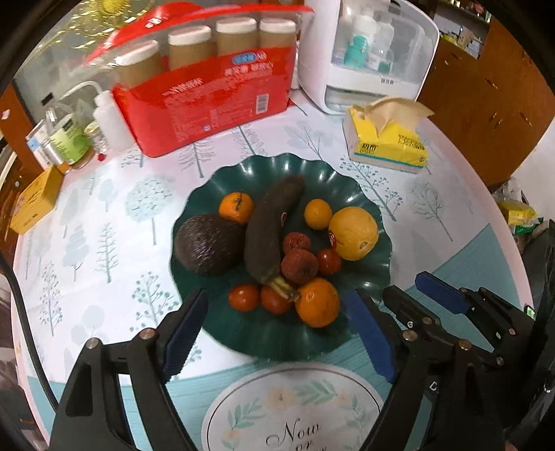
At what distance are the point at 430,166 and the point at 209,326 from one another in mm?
448

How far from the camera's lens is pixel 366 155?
28.9 cm

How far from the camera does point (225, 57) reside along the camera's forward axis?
0.200 m

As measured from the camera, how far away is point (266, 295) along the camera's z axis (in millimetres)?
187

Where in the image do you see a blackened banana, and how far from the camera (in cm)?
[266, 235], 19.8 cm

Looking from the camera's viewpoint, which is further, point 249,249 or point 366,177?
point 366,177

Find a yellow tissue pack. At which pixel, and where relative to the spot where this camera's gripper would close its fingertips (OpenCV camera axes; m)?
(388, 138), offset (0.167, -0.179, 0.132)

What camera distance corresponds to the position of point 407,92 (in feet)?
0.977

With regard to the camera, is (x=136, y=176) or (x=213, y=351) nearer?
(x=213, y=351)

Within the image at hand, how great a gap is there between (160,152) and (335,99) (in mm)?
328

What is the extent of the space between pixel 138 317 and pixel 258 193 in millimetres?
210

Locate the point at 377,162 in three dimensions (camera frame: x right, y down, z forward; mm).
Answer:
(160, -115, 298)

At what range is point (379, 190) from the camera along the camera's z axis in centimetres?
28.3

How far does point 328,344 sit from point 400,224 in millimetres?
189

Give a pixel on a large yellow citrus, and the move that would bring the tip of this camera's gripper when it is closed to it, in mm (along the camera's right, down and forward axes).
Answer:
(353, 232), offset (75, -37, 65)

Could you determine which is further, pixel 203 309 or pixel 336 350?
pixel 336 350

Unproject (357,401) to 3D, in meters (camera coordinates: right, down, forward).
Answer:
(0.086, 0.176, 0.163)

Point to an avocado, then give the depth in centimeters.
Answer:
[206, 244], 17.9 centimeters

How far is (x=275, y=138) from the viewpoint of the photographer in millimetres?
322

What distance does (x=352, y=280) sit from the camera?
21.5 centimetres

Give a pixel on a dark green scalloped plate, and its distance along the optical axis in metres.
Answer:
(242, 332), 0.182 metres

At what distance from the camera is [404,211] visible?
0.883 ft

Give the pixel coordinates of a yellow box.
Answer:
(35, 204)
